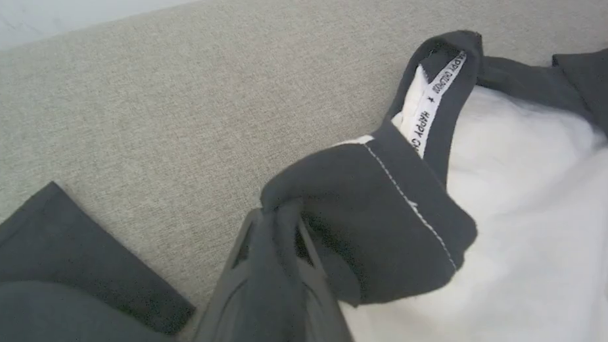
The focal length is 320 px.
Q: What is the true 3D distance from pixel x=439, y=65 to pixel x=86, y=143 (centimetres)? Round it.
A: Roughly 24 centimetres.
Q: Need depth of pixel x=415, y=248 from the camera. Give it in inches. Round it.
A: Roughly 5 inches.
